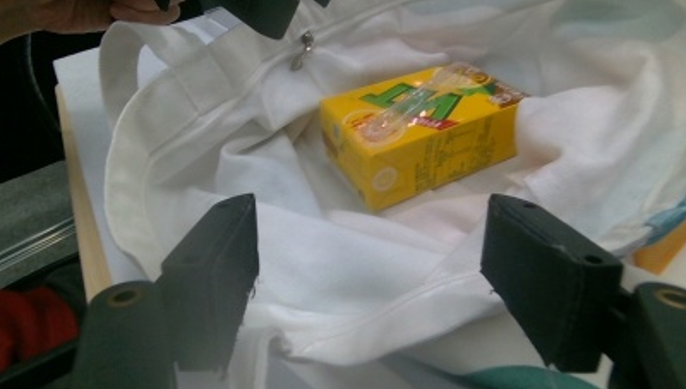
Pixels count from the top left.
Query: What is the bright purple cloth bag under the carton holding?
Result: The cloth bag is mostly white, not purple, and a drink carton is lying on it.
Query: I'd like the distance from the camera to the juice box at (421, 132).
Result: 190 millimetres
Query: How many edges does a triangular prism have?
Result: Nine edges
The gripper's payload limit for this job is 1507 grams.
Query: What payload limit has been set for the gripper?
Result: The payload limit is set at 1507 grams.
Query: What's the z-distance of the spot at (511, 95) from the camera?
Result: 210 millimetres
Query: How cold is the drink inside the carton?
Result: The photo can't show the drink's temperature, so I can't tell.
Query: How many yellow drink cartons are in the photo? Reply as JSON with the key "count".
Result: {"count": 1}
Query: How far back from the lens is the spot at (604, 206)?
Result: 144 millimetres
